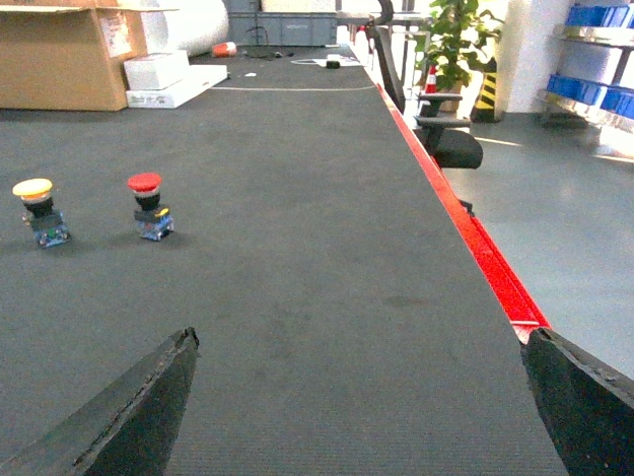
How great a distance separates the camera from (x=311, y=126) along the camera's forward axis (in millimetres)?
1032

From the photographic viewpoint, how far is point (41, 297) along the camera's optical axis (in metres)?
0.426

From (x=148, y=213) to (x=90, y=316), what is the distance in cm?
15.2

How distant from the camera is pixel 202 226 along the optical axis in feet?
1.852

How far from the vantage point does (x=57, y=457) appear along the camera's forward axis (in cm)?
6.1

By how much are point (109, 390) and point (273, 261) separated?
0.412 meters

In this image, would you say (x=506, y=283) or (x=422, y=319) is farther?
(x=506, y=283)

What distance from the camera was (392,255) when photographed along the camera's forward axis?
19.81 inches

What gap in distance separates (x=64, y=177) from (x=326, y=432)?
676 millimetres

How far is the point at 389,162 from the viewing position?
805 millimetres

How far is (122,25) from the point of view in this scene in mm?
1155

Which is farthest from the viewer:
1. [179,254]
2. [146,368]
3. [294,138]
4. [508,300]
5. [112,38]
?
[112,38]

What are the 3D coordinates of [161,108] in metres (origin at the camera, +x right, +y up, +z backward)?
(-0.447, 0.375, -1.188)

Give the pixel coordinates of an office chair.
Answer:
(446, 138)

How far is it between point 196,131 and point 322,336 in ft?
2.516

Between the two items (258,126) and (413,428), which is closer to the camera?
(413,428)

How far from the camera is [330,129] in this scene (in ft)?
3.297

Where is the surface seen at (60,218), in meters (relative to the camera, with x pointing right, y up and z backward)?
(-0.316, 0.024, -0.505)
